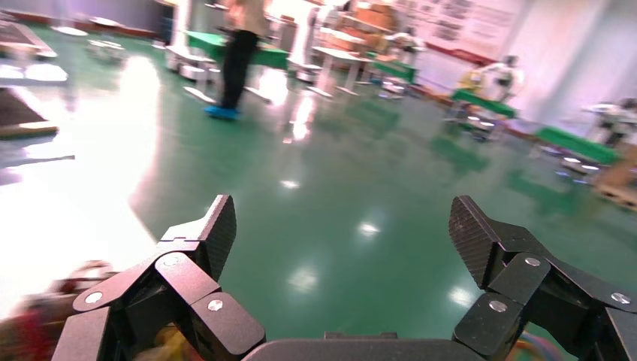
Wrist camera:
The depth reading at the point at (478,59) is 570 cm.
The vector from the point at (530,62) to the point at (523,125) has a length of 105 cm.
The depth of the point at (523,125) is 564 cm.
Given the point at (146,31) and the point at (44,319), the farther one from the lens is the point at (146,31).
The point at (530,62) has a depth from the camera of 537 cm.
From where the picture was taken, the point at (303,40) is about 494 cm away.
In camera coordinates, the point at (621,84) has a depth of 481 cm.
